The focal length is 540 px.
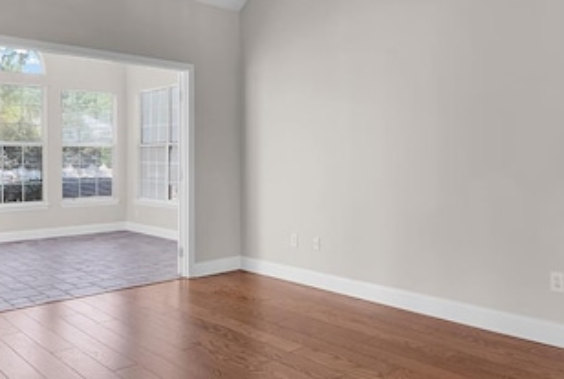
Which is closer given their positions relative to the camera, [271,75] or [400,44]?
[400,44]

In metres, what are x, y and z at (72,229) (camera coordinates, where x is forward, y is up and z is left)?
(8.62, -0.61, 3.30)

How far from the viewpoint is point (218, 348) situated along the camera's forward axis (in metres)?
3.47

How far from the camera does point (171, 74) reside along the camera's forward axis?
25.8ft

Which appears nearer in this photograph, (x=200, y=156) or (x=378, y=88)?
(x=378, y=88)

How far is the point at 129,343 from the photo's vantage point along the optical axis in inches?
141

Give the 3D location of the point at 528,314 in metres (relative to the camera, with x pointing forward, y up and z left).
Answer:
(3.54, -0.81, -1.63)

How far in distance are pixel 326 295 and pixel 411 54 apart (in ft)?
7.09

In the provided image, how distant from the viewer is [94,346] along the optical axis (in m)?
3.53

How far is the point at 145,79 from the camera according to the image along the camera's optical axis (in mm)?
8472

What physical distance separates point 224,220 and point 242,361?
2543 millimetres

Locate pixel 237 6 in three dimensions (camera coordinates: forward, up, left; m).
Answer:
(5.56, 1.94, 0.46)

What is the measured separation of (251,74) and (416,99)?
207 cm

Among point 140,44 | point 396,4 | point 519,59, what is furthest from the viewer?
point 140,44

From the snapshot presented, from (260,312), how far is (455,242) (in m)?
1.57

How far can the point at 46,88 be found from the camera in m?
8.18

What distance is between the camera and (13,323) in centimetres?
407

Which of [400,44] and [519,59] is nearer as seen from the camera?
[519,59]

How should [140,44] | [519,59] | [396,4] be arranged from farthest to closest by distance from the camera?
1. [140,44]
2. [396,4]
3. [519,59]

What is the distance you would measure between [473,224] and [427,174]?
0.51 metres

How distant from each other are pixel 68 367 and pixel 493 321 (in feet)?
9.03

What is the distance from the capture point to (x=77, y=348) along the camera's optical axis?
11.5 ft

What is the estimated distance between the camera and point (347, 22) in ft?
15.0
